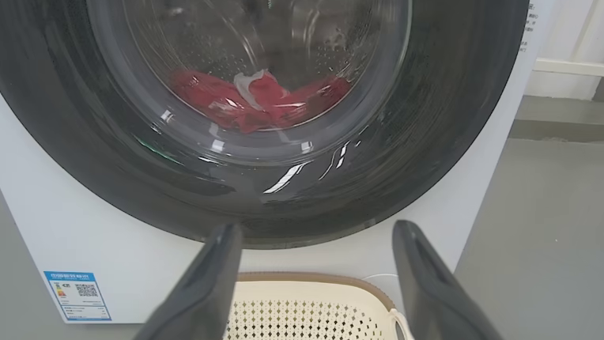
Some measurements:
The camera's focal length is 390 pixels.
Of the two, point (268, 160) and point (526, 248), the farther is point (526, 248).
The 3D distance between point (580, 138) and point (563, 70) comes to 25cm.
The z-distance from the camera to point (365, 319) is 55cm.
